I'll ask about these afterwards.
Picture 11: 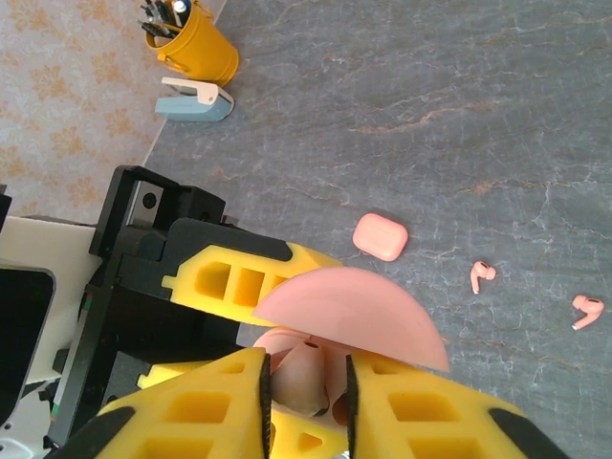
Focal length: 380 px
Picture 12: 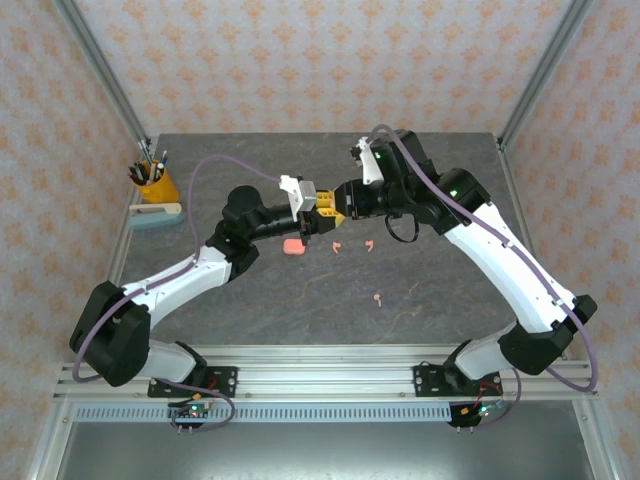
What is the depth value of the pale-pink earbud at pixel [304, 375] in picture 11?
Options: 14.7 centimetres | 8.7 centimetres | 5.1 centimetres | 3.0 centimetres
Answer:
8.7 centimetres
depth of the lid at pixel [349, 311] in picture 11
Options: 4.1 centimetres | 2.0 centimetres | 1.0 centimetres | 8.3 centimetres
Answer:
8.3 centimetres
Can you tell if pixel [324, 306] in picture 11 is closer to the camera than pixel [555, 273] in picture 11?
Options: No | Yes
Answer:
Yes
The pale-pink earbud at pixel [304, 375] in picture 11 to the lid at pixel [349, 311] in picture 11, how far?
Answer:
1.9 centimetres
